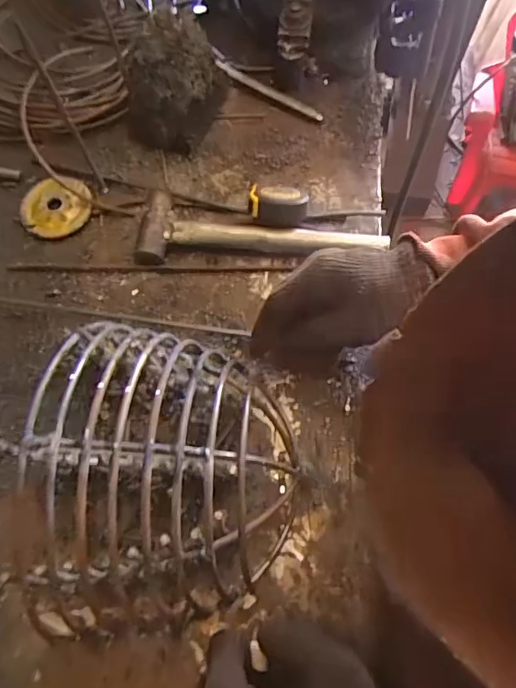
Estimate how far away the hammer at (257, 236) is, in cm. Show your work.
Edge pixels: (138, 236), (389, 238)
True size across the view ≈ 25.7 cm
Size in pixels = √((389 − 138)² + (238 − 236)²) = 251 px
Focal length ≈ 490 px
Depth = focal length × true size ÷ size in pixels = 490 × 25.7 ÷ 251 = 50.2 cm
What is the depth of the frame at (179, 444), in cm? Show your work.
Edge pixels: (17, 465), (300, 465)
True size across the view ≈ 21.1 cm
Size in pixels = 300 − 17 = 283 px
Depth = focal length × true size ÷ size in pixels = 490 × 21.1 ÷ 283 = 36.5 cm
